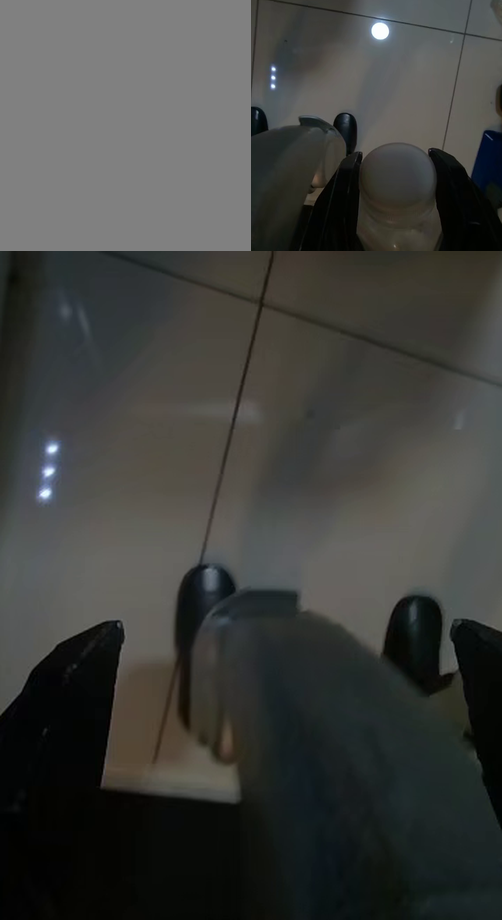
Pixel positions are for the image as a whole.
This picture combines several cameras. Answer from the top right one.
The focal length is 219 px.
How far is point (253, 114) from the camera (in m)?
0.582
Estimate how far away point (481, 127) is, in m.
0.623
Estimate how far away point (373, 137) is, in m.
0.607
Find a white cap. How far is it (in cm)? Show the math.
Pixel: (397, 176)
Edges: (359, 182), (436, 182)
Size in pixels = 436 - 359 = 77 px
Real size: about 3.1 cm
Depth = focal length * real size / size in pixels = 219 * 3.1 / 77 = 8.8 cm
